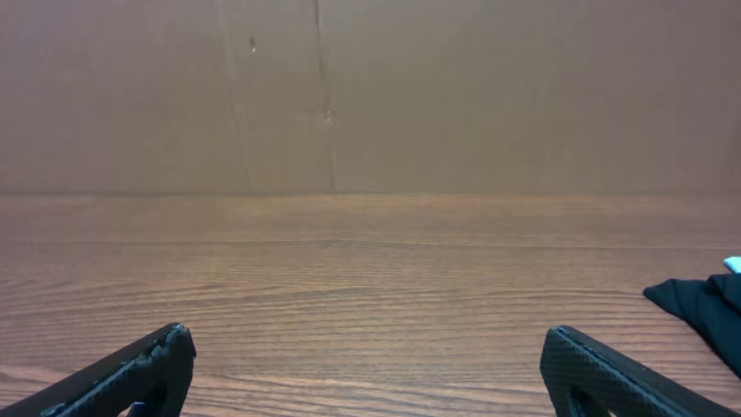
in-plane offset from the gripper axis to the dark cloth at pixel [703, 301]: 30.3 centimeters right, 14.7 centimeters down
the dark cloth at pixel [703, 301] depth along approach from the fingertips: 20.2 centimeters
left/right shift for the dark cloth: 30.3 centimeters right
